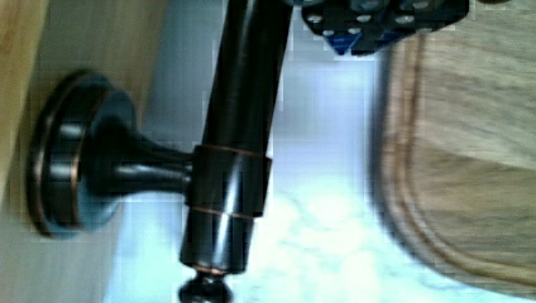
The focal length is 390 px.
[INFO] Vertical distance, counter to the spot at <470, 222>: 0.6 inches
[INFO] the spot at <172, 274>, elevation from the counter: 0.0 inches
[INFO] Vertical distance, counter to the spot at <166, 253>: 0.0 inches
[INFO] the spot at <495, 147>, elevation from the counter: 0.6 inches
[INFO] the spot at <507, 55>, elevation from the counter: 0.6 inches
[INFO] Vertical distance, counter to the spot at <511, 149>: 0.6 inches
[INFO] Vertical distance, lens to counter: 8.1 inches
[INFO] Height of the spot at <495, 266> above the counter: 0.6 inches
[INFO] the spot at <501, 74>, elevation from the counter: 0.6 inches
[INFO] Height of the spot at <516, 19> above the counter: 0.6 inches
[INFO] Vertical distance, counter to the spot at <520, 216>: 0.6 inches
